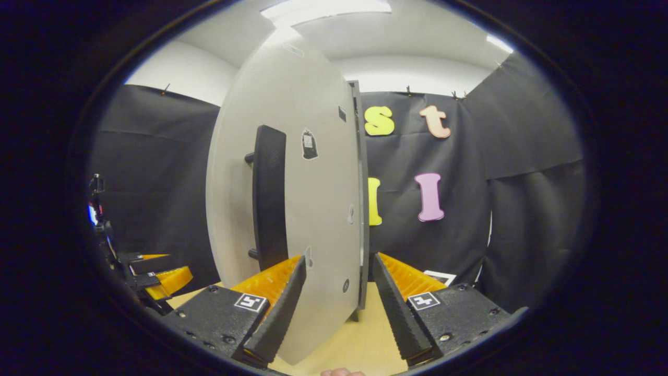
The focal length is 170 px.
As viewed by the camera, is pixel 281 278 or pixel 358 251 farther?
pixel 358 251

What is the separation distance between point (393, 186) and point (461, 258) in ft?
2.285

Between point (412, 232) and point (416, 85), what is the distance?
1.242 meters

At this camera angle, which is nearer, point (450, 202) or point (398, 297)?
point (398, 297)

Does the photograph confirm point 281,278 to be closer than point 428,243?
Yes

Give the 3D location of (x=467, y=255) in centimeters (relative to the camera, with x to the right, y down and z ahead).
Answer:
(83.1, 45.1, 72.6)

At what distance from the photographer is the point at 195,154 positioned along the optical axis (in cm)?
69.8

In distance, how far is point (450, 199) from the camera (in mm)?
805

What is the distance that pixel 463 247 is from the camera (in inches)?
29.26

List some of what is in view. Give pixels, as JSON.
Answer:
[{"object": "tall dark bar handle", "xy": [270, 198]}]

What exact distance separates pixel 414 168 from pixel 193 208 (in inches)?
50.65

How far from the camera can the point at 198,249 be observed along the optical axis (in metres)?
0.629

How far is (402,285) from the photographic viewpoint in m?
0.087

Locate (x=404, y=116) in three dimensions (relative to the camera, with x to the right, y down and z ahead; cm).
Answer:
(46.7, -58.0, 95.7)

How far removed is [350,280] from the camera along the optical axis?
353 mm

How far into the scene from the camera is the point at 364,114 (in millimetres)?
1014

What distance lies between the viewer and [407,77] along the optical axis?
38.48 inches

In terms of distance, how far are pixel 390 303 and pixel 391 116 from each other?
116.0 centimetres
